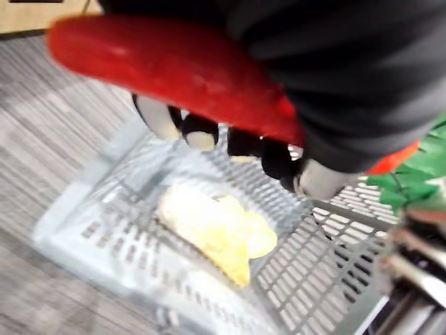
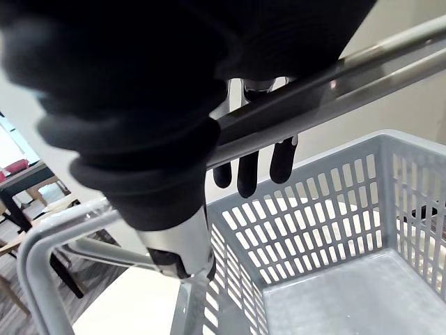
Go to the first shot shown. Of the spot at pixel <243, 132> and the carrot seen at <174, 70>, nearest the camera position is the carrot seen at <174, 70>.
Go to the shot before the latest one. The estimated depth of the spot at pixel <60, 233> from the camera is 5.3 inches.
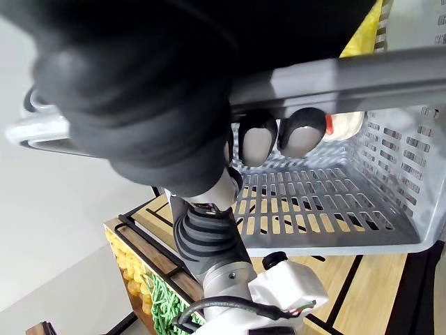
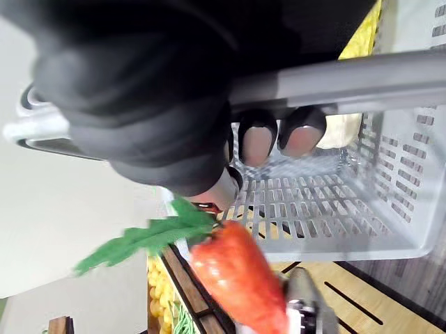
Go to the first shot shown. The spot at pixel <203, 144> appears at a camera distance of 4.4 inches.
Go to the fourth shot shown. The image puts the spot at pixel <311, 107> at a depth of 3.3 inches.
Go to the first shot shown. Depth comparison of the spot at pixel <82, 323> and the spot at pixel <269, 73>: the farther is the spot at pixel <82, 323>.
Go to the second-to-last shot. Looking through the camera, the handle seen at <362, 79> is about 2.6 inches away.
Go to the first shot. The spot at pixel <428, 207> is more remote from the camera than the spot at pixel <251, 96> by 2.8 inches.
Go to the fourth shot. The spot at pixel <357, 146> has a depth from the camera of 12.3 inches.
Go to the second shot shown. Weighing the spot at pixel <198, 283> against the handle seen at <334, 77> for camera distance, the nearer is the handle seen at <334, 77>.
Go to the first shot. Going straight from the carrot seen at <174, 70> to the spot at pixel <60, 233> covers 5.2 inches.
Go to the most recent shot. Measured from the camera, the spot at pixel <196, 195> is 3.7 inches away.
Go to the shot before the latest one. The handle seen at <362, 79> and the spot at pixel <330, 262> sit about 25.5 inches from each other.
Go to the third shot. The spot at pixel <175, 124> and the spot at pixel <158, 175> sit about 0.9 inches from each other.
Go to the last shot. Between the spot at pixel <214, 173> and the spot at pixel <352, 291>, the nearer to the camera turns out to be the spot at pixel <214, 173>.
